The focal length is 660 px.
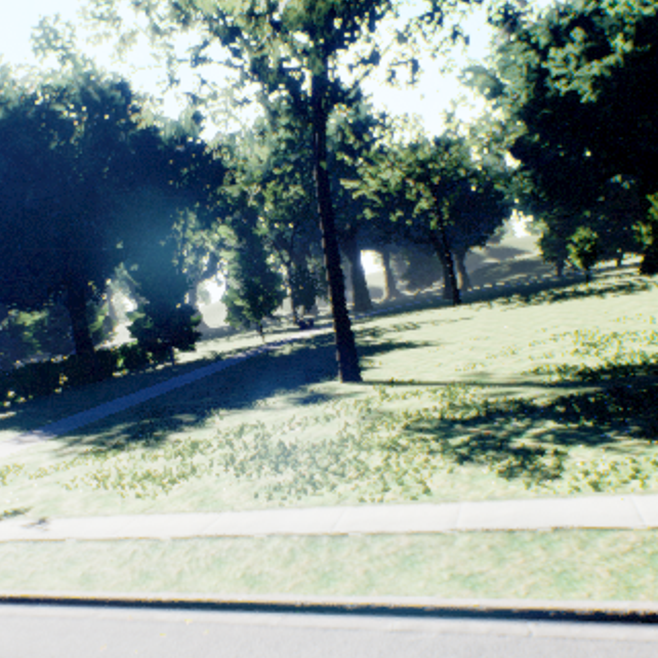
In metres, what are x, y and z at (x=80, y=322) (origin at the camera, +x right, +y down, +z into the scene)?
(-19.67, -0.46, 49.15)

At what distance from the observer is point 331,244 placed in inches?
1016

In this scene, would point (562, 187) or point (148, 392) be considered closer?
point (148, 392)

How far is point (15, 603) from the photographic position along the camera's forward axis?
29.0 feet

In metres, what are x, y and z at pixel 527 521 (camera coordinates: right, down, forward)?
(2.58, 2.61, 9.37)

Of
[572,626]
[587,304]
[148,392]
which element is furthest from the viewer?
[587,304]

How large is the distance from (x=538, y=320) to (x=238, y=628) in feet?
110

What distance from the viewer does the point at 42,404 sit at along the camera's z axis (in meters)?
37.8

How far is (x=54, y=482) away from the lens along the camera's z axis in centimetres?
1618

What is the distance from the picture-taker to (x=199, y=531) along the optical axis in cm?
1060

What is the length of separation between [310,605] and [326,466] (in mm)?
6263

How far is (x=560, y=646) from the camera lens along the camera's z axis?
6.50 metres

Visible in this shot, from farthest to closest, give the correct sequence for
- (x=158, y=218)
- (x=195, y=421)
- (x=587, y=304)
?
(x=158, y=218), (x=587, y=304), (x=195, y=421)

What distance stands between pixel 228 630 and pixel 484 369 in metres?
17.8

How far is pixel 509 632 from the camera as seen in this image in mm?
6835

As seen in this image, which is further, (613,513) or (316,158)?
(316,158)

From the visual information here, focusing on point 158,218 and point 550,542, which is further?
point 158,218

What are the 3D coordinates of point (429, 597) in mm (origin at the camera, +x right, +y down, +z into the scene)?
(1045, 2978, 7480)

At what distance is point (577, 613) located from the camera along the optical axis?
22.8 ft

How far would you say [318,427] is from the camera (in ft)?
60.0

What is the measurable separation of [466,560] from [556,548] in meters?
1.06

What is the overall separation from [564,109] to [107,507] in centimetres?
6150

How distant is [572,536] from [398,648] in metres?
3.10
